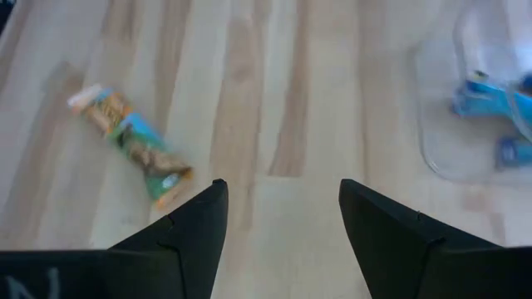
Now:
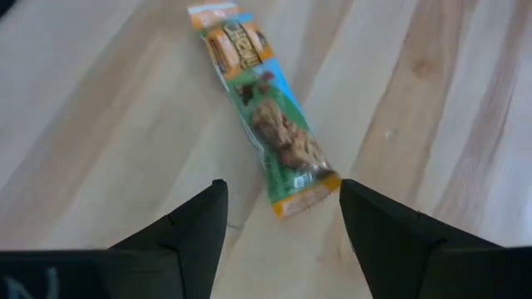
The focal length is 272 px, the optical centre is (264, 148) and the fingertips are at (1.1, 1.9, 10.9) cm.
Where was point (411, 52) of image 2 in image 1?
[232, 66]
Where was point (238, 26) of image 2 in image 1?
[105, 101]
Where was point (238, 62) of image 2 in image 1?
[109, 124]
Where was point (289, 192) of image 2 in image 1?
[165, 191]
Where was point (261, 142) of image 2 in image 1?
[139, 165]
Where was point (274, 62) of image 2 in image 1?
[132, 115]
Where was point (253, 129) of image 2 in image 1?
[132, 159]
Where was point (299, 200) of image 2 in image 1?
[170, 193]
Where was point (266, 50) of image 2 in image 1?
[126, 108]
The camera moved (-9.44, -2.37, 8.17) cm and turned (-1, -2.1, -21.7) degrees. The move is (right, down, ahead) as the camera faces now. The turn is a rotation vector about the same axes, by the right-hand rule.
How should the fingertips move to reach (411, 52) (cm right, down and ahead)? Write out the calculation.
Same point in image 1: (232, 66)
Lens distortion: small
Without the rotation = (232, 66) rotated by (1, 2.1, 21.7) degrees = (275, 57)
Shift in x = 275 - 411 = -136 px
Pixels from centre = 275 - 264 = 11 px
Depth = (focal length * move right - pixels from centre * move ahead) / shift = (272 * (-9.44) - 11 * 8.17) / (-136) = (-2567.68 - 89.87) / (-136) = -2657.55 / (-136) = 19.5 cm
Right of the camera: about 10.7 cm
Down from the camera: about -7.0 cm
From the fingertips = (right, down, depth) - fingertips = (10.7, -7.0, 19.5) - (1.1, 1.9, 10.9) = (9.6, -8.9, 8.6) cm
Between the fingers? no
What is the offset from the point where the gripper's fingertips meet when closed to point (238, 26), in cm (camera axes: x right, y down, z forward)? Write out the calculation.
Same point in image 1: (105, 101)
Lens distortion: small
Without the rotation = (105, 101) rotated by (1, 2.1, 21.7) degrees = (146, 44)
Shift in x = 146 - 238 = -92 px
Pixels from centre = 146 - 264 = -118 px
Depth = (focal length * move right - pixels from centre * move ahead) / shift = (272 * (-9.44) - (-118) * 8.17) / (-92) = (-2567.68 - (-964.06)) / (-92) = -1603.62 / (-92) = 17.4 cm
Right of the camera = (x - centre x) * depth / focal length = (238 - 264) * 17.4 / 272 = -1.7 cm
Down from the camera = (y - centre y) * depth / focal length = (26 - 148) * 17.4 / 272 = -7.8 cm
From the fingertips = (right, down, depth) - fingertips = (-1.7, -7.8, 17.4) - (1.1, 1.9, 10.9) = (-2.8, -9.7, 6.5) cm
Between the fingers? no
